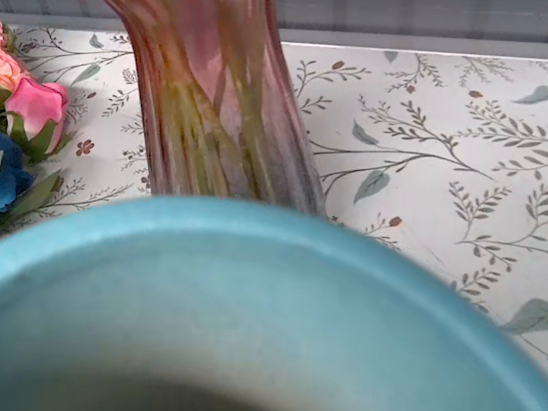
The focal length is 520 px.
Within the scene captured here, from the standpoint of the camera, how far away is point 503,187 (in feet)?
1.181

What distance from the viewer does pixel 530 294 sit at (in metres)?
0.315

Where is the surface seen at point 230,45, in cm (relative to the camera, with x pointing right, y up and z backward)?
(-1.8, 5.5, -19.6)

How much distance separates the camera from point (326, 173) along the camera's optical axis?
1.243ft

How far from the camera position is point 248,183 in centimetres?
24.1

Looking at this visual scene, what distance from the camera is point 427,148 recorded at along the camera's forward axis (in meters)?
0.384

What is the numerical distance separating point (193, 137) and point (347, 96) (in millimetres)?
229

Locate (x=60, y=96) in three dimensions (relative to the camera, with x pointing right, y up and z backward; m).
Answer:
(-0.174, 0.082, -0.402)

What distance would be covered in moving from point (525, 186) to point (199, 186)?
0.225 m

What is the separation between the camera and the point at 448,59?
43.7cm

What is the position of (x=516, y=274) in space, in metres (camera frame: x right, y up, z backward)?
(0.134, -0.037, -0.322)

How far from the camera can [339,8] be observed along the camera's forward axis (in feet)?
1.558

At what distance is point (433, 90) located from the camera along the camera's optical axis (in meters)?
0.418

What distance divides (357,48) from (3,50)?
0.297 metres

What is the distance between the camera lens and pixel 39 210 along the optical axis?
38.0 centimetres
